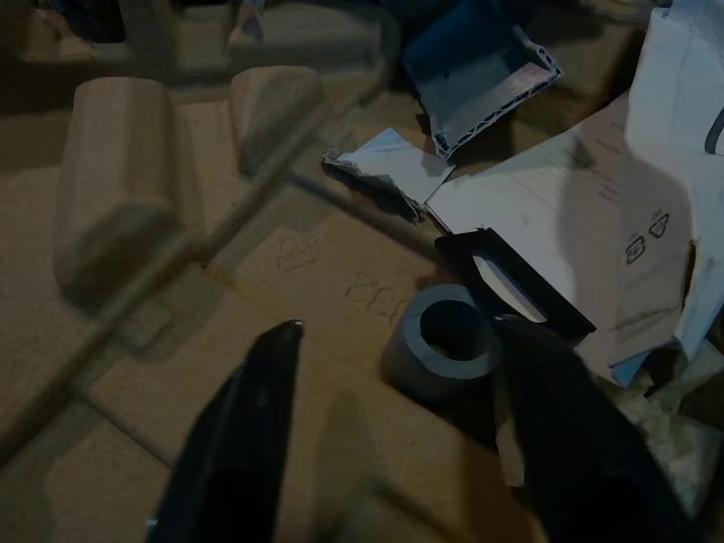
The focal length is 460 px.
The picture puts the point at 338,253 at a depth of 6.3 inches.
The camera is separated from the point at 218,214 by 6.0 inches.
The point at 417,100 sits 8.1 inches from the camera.
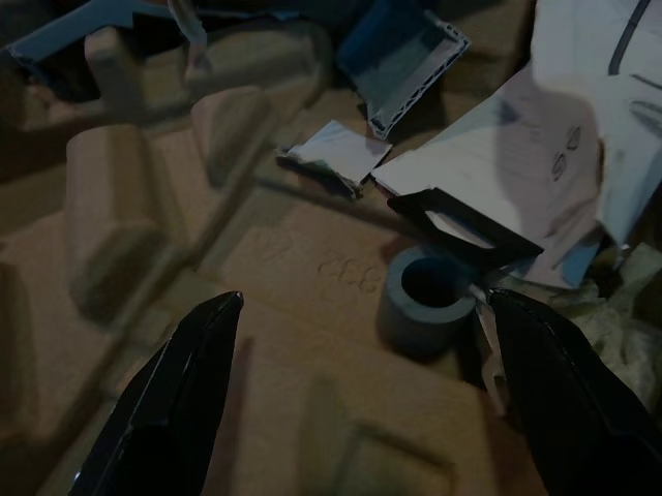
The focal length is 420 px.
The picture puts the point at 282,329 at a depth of 5.6 inches.
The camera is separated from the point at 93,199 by 5.7 inches.
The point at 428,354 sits 5.4 inches from the camera.
